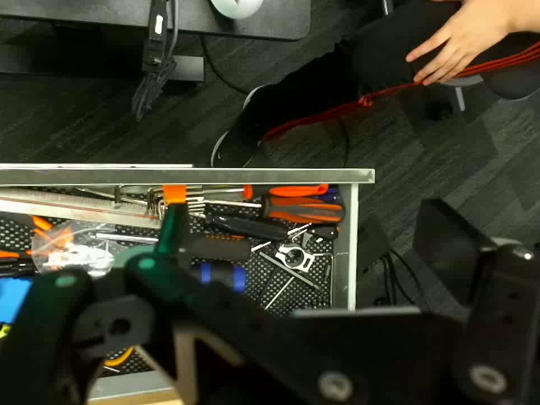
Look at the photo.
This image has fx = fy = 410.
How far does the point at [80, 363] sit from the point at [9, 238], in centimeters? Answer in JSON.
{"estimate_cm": 44.3}
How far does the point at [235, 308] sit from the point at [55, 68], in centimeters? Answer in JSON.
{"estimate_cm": 116.7}
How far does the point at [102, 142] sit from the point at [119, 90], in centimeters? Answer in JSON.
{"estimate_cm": 15.5}
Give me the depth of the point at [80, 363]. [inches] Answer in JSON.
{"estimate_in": 2.8}
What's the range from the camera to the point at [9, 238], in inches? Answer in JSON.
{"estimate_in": 17.2}
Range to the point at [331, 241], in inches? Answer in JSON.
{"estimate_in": 22.9}
